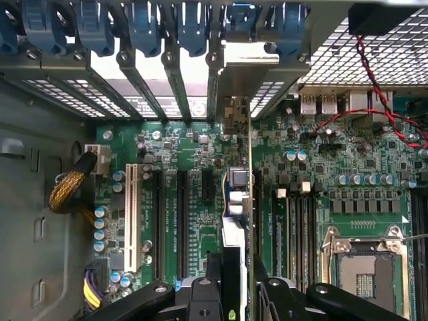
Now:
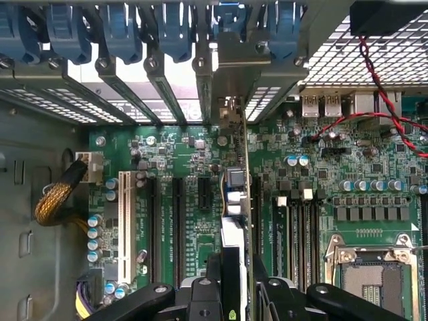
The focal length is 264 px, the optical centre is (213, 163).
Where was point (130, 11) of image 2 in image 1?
[152, 9]
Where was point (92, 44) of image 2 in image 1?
[115, 38]
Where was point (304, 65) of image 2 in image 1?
[306, 62]
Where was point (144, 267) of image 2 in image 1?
[149, 257]
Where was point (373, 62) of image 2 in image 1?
[368, 61]
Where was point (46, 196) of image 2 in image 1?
[61, 183]
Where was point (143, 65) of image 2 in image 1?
[161, 58]
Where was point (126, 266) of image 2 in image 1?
[131, 255]
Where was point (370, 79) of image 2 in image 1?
[364, 79]
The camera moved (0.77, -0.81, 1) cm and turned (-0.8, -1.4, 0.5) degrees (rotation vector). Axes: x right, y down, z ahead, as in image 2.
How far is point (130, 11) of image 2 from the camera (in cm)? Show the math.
In image 1: (152, 9)
Lens distortion: small
Without the rotation = (152, 9) rotated by (0.8, 1.4, -0.5) degrees = (157, 5)
Parallax in x = 157 - 130 = 27 px
Pixels from centre = 157 - 213 = -56 px
Depth = (focal length · move right - pixels from centre · move ahead) / parallax = (264 · 0.77 - (-56) · 1) / 27 = (203.28 - (-56)) / 27 = 259.28 / 27 = 9.6 cm
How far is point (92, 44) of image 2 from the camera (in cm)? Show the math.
In image 1: (115, 38)
Lens distortion: small
Without the rotation = (115, 38) rotated by (0.8, 1.4, -0.5) degrees = (121, 35)
Parallax in x = 121 - 92 = 29 px
Pixels from centre = 121 - 213 = -92 px
Depth = (focal length · move right - pixels from centre · move ahead) / parallax = (264 · 0.77 - (-92) · 1) / 29 = (203.28 - (-92)) / 29 = 295.28 / 29 = 10.2 cm
